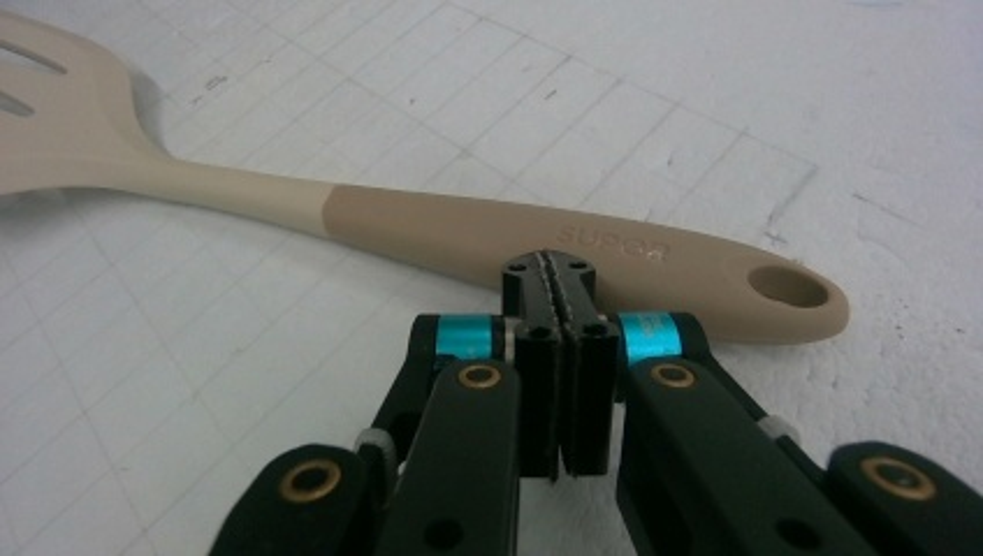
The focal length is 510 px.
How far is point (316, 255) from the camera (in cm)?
13.8
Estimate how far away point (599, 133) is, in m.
0.142
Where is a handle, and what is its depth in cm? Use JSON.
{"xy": [759, 300], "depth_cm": 8.7}
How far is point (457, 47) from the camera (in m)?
0.172
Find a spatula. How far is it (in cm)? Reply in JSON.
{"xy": [77, 144], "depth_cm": 15.8}
